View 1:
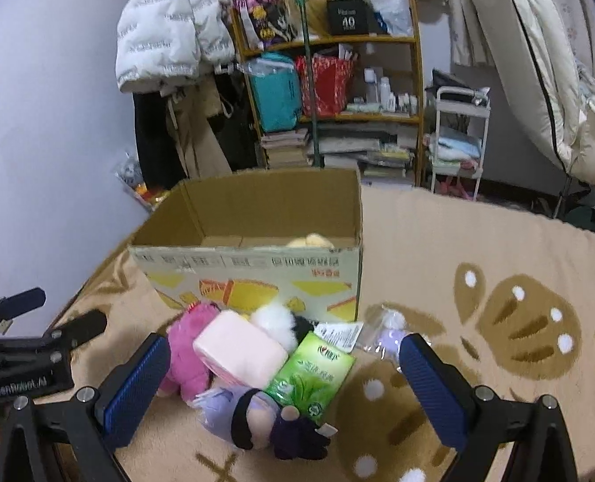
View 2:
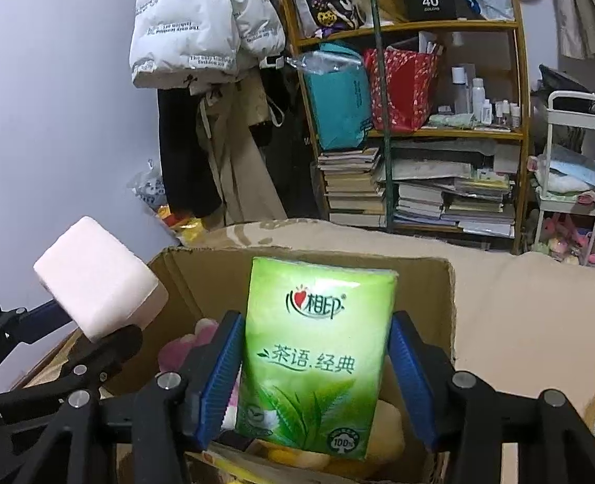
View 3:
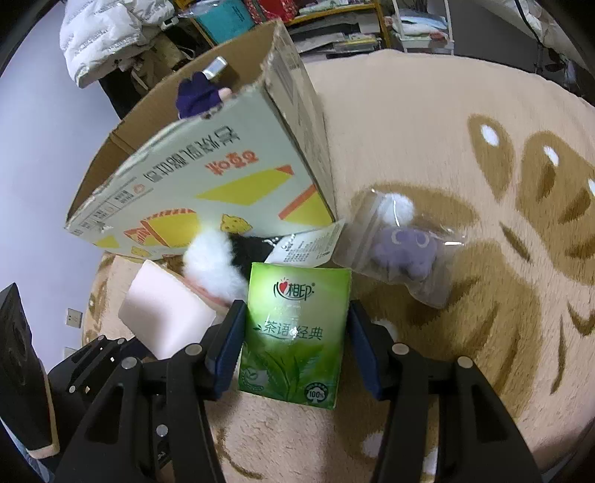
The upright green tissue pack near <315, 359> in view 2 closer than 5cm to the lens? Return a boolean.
False
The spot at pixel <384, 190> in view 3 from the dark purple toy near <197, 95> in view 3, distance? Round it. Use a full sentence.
A straight line from the spot at pixel <384, 190> in view 3 to the dark purple toy near <197, 95> in view 3 would be 18cm long.
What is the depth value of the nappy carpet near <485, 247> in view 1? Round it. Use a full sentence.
Measured from the camera, the nappy carpet near <485, 247> in view 1 is 34cm away.
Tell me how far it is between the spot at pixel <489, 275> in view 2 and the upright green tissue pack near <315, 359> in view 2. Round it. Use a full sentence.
The Euclidean distance from the spot at pixel <489, 275> in view 2 to the upright green tissue pack near <315, 359> in view 2 measures 31cm.
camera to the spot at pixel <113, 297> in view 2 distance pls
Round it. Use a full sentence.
Measured from the camera, the spot at pixel <113, 297> in view 2 is 14cm away.
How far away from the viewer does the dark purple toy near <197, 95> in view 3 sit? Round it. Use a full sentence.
As far as I can tell, the dark purple toy near <197, 95> in view 3 is 15cm from the camera.
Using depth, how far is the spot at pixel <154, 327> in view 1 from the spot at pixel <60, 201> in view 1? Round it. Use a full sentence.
The direct distance between the spot at pixel <154, 327> in view 1 and the spot at pixel <60, 201> in view 1 works out to 99cm.
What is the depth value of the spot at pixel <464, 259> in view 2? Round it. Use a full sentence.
The camera is separated from the spot at pixel <464, 259> in view 2 by 36cm.
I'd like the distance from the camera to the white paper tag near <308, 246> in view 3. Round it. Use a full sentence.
The distance between the lens and the white paper tag near <308, 246> in view 3 is 16cm.
